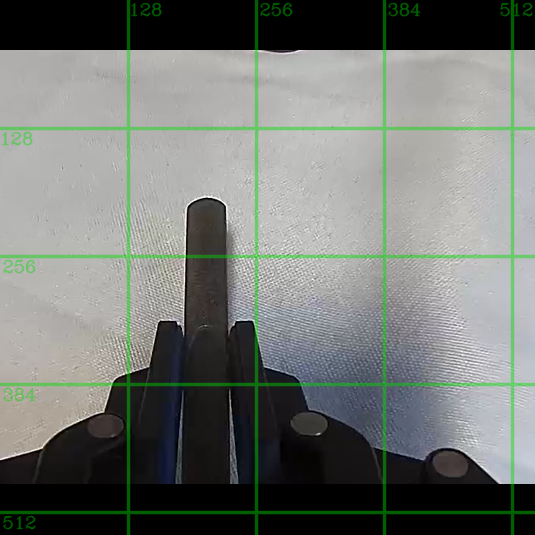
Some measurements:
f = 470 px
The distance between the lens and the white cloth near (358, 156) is 184mm.
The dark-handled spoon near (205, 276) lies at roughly 137mm from the camera.
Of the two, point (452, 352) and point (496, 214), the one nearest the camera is point (452, 352).
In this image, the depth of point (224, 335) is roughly 126mm.
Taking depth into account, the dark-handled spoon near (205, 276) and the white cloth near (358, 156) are 87mm apart.
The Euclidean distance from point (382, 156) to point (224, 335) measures 103mm.
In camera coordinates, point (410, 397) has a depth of 138mm.
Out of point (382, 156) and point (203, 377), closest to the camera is point (203, 377).
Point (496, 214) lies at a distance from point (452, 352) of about 60mm.
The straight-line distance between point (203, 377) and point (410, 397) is 65mm.
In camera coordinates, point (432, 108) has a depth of 194mm.
